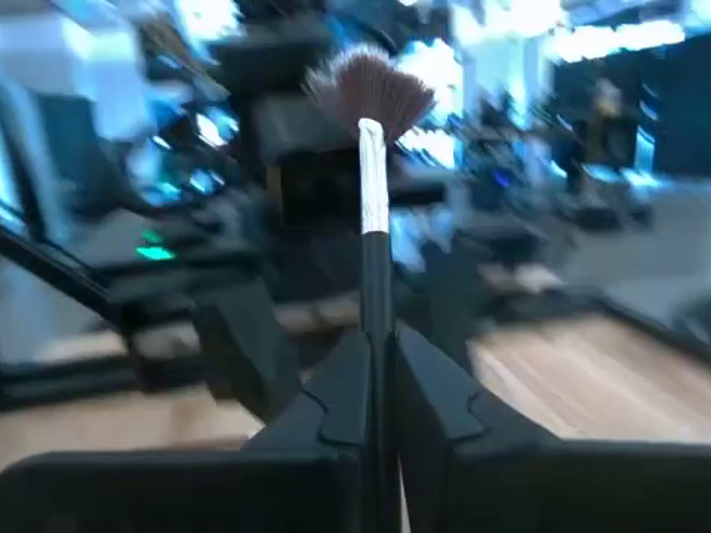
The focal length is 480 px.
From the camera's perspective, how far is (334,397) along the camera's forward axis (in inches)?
2.81

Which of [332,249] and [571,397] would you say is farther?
[571,397]

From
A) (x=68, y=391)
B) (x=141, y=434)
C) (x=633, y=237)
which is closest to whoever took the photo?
(x=141, y=434)

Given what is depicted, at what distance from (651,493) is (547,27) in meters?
4.990

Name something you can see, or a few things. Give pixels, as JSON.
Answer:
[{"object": "fan-tipped makeup brush", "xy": [371, 89]}]

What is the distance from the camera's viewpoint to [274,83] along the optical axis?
0.771ft

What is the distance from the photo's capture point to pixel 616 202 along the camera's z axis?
399.2 cm

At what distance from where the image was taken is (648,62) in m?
4.095

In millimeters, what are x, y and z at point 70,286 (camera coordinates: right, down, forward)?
(-285, 20, 462)

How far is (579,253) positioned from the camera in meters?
3.452

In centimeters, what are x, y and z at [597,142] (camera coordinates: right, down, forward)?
(209.2, -107.1, 425.5)

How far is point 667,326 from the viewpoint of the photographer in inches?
20.93

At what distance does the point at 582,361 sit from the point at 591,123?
14.300 feet

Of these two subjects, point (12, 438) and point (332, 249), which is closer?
point (332, 249)

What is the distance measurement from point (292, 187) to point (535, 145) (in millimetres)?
4619

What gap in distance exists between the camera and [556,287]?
0.669 meters

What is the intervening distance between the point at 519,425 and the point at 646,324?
0.583 m

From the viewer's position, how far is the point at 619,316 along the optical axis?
1.964 feet
